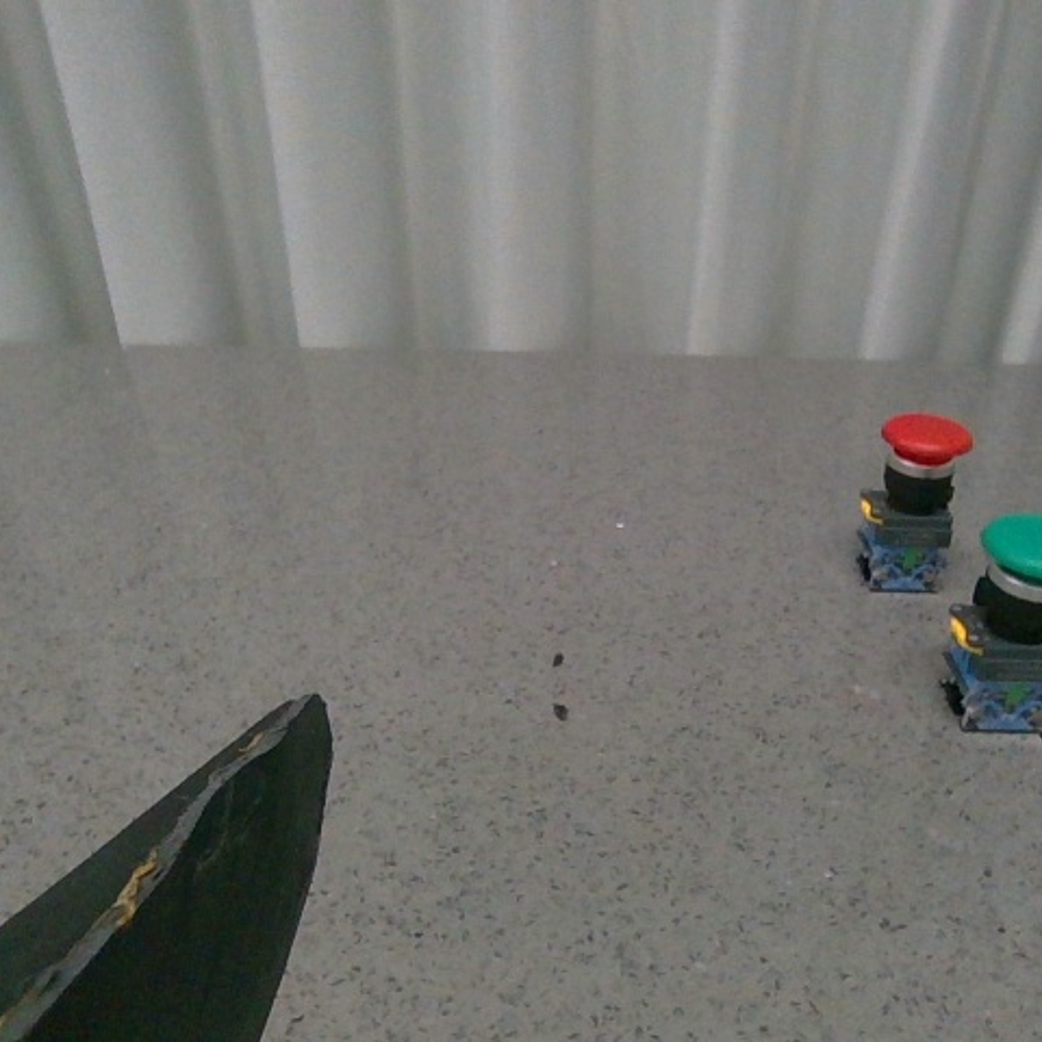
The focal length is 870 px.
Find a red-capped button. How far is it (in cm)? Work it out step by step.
Location: (925, 439)
Edges: (884, 439), (971, 439)
Size in pixels = 971 - 884 = 87 px
Actual size ≈ 3.6 cm
Distance = focal length * actual size / size in pixels = 870 * 3.6 / 87 = 36.0 cm
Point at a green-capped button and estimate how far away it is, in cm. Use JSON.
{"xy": [1036, 548], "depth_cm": 29.2}
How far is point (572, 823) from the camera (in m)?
0.28
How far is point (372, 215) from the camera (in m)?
0.69
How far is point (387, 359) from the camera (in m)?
0.71
